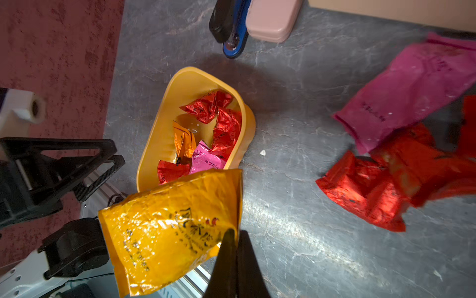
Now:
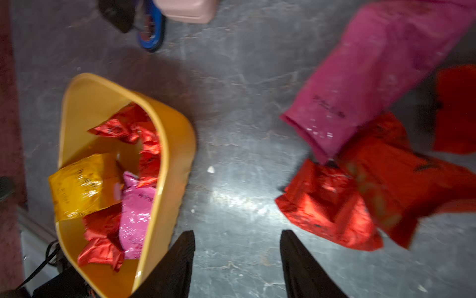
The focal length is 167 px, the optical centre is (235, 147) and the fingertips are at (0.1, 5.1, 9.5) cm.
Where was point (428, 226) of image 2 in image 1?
[447, 220]
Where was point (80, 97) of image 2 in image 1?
[180, 82]
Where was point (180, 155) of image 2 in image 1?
[248, 133]
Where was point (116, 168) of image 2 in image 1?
[193, 138]
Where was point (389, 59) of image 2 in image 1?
[424, 83]
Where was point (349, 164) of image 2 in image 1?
[384, 155]
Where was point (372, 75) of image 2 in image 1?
[410, 94]
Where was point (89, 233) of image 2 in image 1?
[161, 180]
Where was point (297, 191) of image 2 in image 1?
[337, 173]
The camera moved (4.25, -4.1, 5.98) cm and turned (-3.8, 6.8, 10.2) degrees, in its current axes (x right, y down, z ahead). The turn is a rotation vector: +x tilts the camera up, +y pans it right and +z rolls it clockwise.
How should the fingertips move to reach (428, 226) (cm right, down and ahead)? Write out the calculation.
Same point in image 1: (447, 220)
Lens distortion: small
Without the rotation = (447, 220) rotated by (3.8, -6.8, -10.2) degrees = (406, 168)
Shift in y = 168 - 226 = -58 px
Pixels from centre = 168 - 147 = 21 px
Depth = (focal length * move down - pixels from centre * move ahead) / shift = (167 * (-4.1) - 21 * 5.98) / (-58) = (-684.7 - 125.58) / (-58) = -810.28 / (-58) = 14.0 cm
Right of the camera ≈ 16.3 cm
Down from the camera ≈ 6.2 cm
From the fingertips = (right, down, depth) - fingertips = (16.3, 6.2, 14.0) - (0.1, 5.1, 9.5) = (16.2, 1.1, 4.5) cm
Between the fingers? no
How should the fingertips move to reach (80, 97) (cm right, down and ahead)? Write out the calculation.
Same point in image 1: (180, 82)
Lens distortion: small
Without the rotation = (180, 82) rotated by (3.8, -6.8, -10.2) degrees = (142, 79)
Shift in x = 142 - 80 = 62 px
Pixels from centre = 142 - 235 = -93 px
Depth = (focal length * move right - pixels from centre * move ahead) / shift = (167 * 4.25 - (-93) * 5.98) / 62 = (709.75 - (-556.14)) / 62 = 1265.89 / 62 = 20.4 cm
Right of the camera ≈ -18.9 cm
Down from the camera ≈ -5.7 cm
From the fingertips = (right, down, depth) - fingertips = (-18.9, -5.7, 20.4) - (0.1, 5.1, 9.5) = (-19.0, -10.8, 10.9) cm
Between the fingers? no
